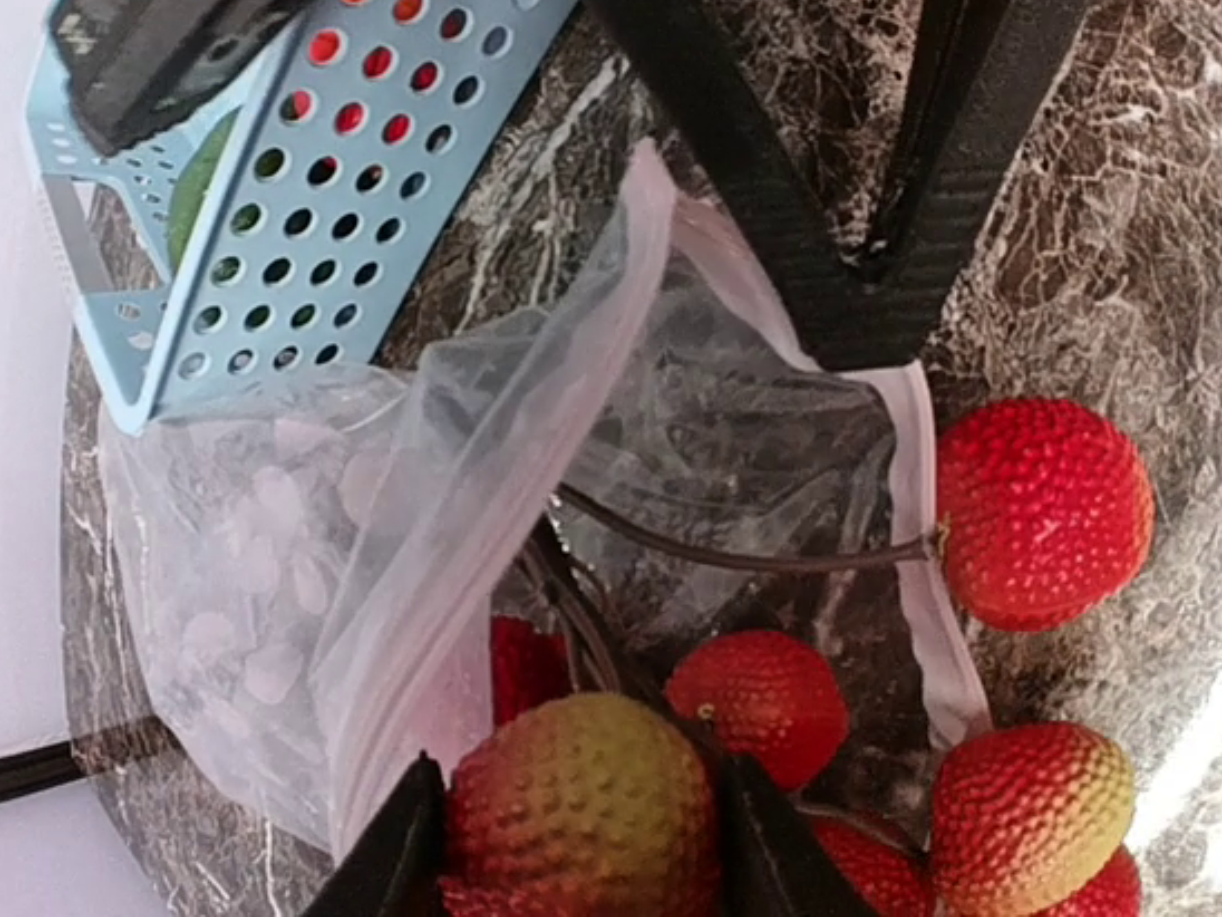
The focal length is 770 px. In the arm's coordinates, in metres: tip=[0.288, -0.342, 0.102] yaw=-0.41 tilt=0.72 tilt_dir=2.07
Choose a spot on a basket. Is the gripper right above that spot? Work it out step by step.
Basket: pixel (375, 108)
Going straight down, the gripper lands at: (755, 657)
Error right in the image ~ -0.079 m
Error up in the image ~ 0.119 m
Image right, in the arm's axes = (cos(yaw), sin(yaw)) = (cos(-0.41), sin(-0.41)) = (0.917, -0.399)
Image up, in the arm's axes = (-sin(yaw), cos(yaw)) = (0.399, 0.917)
Move = error right * image right + error up * image up = -0.079 * (0.917, -0.399) + 0.119 * (0.399, 0.917) = (-0.025, 0.141) m
Goal = tip + move = (0.288, -0.342) + (-0.025, 0.141) = (0.263, -0.201) m
Length of the move = sqrt((-0.025)**2 + 0.141**2) = 0.143 m
Lined up (within 0.02 m)? 0.143 >= 0.02, so no
